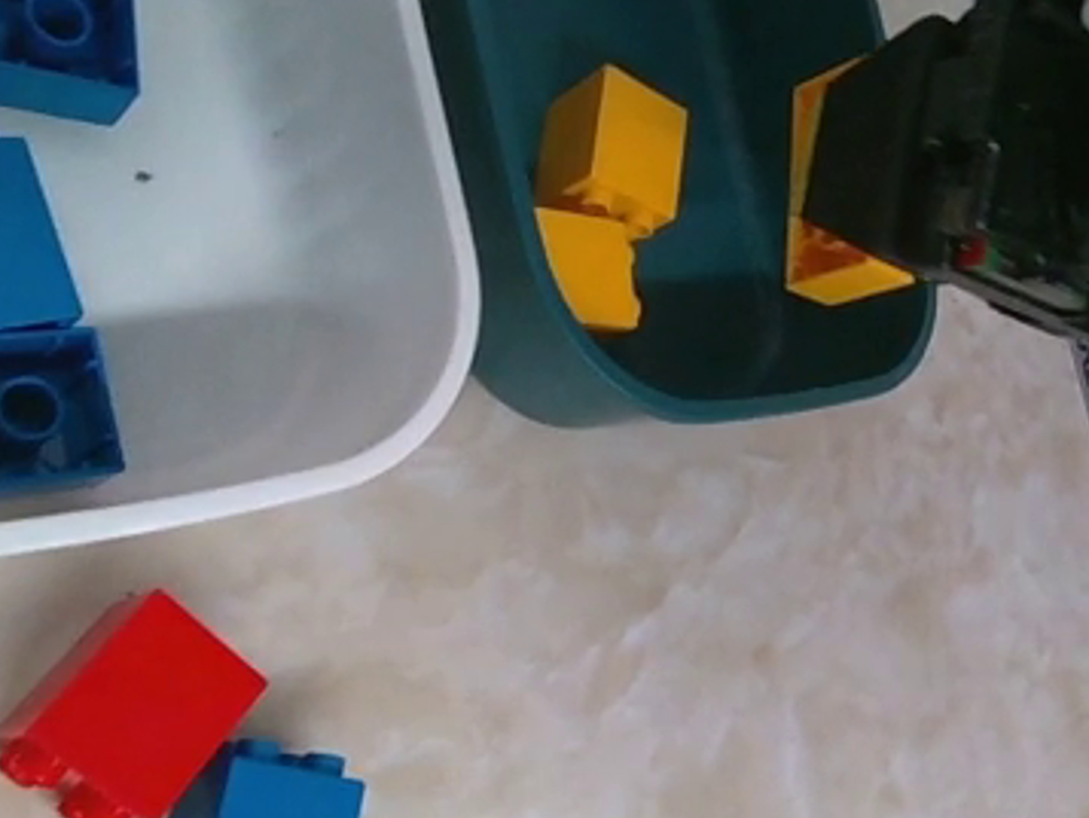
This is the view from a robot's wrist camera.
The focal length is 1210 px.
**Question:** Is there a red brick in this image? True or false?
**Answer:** True.

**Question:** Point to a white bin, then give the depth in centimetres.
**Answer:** (282, 163), 31.0 centimetres

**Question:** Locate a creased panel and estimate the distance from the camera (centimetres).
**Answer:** The camera can't see the creased panel from here.

